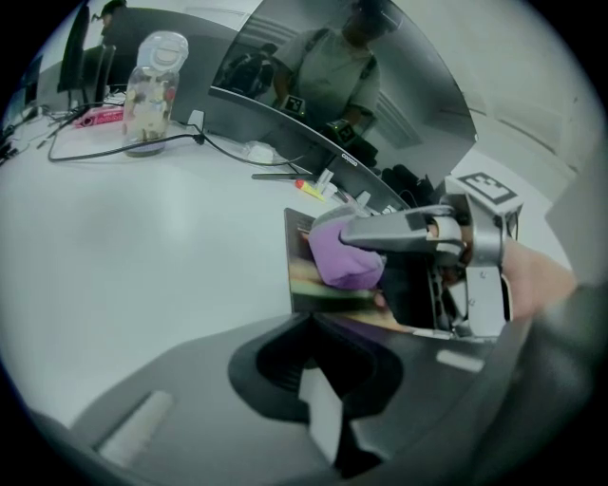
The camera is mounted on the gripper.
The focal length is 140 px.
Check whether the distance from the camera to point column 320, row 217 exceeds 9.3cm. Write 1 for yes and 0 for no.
1
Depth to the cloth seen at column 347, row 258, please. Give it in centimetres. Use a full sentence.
Relative to the camera, the cloth seen at column 347, row 258 sits at a depth of 13.1cm.
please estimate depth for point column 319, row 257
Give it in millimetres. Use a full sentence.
Point column 319, row 257 has a depth from the camera of 149mm.
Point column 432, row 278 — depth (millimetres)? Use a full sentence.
The distance from the camera to point column 432, row 278 is 119mm.
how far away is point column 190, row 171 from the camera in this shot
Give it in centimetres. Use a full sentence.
The estimated depth of point column 190, row 171 from the camera is 16.3cm.
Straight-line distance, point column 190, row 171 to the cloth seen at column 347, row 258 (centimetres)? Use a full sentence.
A straight line from point column 190, row 171 to the cloth seen at column 347, row 258 would be 24.3cm long.
